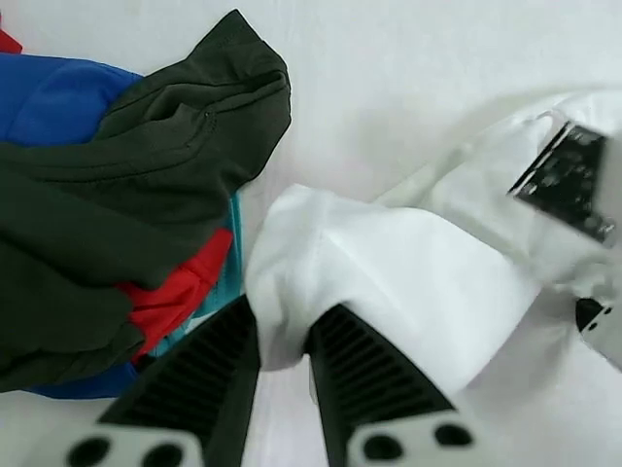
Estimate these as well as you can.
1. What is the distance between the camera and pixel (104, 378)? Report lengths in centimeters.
Somewhere near 23.5 centimeters.
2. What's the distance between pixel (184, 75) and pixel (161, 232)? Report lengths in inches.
Around 4.3 inches, point to point.
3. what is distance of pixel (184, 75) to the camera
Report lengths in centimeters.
Pixel (184, 75) sits about 26.8 centimeters away.
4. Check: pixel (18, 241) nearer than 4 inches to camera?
No.
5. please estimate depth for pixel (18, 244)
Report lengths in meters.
Close to 0.171 meters.
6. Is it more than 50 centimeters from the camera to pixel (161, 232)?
No.
